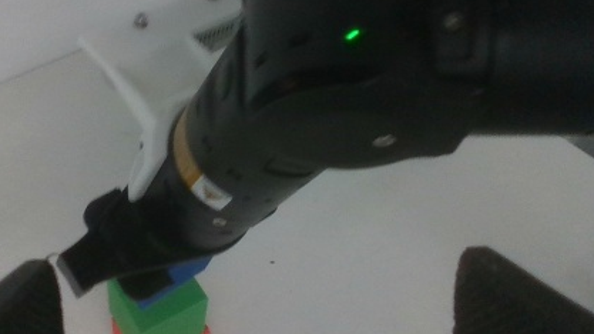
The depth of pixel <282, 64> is 165 mm.
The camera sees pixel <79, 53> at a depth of 729 mm.
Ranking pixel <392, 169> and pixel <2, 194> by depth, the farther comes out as pixel <392, 169>.
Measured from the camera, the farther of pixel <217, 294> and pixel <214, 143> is pixel <217, 294>.
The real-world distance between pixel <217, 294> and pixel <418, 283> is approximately 180 mm.
